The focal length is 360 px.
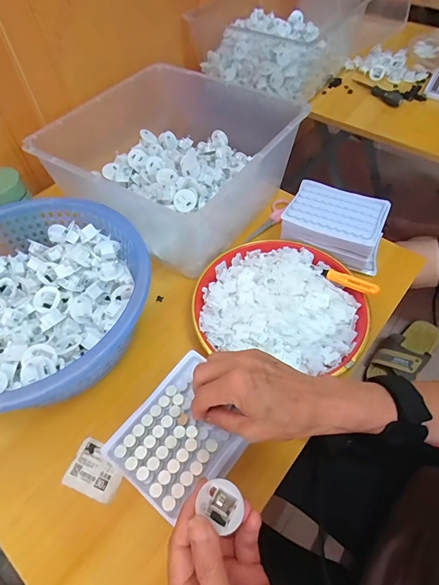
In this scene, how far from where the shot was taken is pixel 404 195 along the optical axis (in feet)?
4.126

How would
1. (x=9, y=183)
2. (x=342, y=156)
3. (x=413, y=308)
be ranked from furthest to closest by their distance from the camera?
(x=342, y=156), (x=413, y=308), (x=9, y=183)

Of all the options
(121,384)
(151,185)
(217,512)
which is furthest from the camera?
(151,185)

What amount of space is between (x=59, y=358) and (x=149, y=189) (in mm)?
304

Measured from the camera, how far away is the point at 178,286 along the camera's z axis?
510 mm

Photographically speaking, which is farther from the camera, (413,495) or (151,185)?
(151,185)

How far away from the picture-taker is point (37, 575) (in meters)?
0.321

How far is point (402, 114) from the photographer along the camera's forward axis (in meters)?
0.769

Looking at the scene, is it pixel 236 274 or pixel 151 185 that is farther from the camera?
pixel 151 185

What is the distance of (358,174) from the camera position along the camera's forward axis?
3.947 ft

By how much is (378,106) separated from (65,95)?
630 millimetres

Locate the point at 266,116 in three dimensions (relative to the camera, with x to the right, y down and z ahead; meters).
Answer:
(0.076, -0.283, 0.576)

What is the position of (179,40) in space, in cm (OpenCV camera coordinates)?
(-8.4, -53.4, 75.8)

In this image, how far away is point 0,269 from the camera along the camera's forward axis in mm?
464

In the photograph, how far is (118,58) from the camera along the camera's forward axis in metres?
0.782

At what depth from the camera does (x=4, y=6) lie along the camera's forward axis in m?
0.504

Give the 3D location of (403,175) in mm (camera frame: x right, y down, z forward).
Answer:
(608, -387, 1183)

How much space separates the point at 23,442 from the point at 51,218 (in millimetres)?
278

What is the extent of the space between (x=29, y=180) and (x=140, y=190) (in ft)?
0.775

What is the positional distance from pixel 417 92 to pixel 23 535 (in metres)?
1.006

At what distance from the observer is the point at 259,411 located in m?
0.281

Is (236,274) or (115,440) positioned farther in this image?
(236,274)
